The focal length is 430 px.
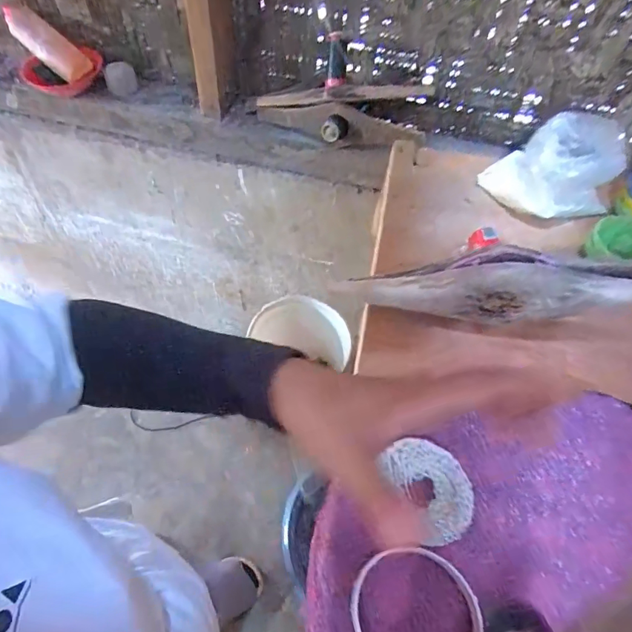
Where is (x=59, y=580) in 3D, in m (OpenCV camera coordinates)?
(-0.135, 0.139, 0.210)

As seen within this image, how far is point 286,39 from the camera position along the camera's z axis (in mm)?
738

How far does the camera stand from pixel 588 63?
69.3 centimetres

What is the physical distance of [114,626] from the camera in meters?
0.236

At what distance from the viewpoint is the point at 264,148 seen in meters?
0.799

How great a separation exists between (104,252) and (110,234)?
0.082 metres

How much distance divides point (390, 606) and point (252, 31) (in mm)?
882

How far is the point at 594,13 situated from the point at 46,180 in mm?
1105

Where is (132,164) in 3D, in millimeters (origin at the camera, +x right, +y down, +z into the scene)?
(-398, -326, 893)

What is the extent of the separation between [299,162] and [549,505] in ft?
2.136

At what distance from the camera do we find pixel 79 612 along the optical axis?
0.706ft

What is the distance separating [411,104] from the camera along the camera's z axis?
0.783 m

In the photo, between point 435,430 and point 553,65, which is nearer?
point 435,430

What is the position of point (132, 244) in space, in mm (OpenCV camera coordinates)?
(-496, -191, 1112)

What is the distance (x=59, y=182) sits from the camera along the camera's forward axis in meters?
0.991

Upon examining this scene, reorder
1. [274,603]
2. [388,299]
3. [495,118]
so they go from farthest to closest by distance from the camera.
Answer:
1. [274,603]
2. [495,118]
3. [388,299]

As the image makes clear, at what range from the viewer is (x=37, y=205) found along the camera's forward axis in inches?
42.23

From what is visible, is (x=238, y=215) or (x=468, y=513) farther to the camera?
(x=238, y=215)

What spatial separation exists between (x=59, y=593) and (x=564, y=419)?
0.398 meters

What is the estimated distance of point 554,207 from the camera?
1.688 ft

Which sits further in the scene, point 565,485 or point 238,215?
point 238,215

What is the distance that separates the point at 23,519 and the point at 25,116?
975mm

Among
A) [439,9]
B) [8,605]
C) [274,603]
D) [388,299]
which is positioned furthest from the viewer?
[274,603]
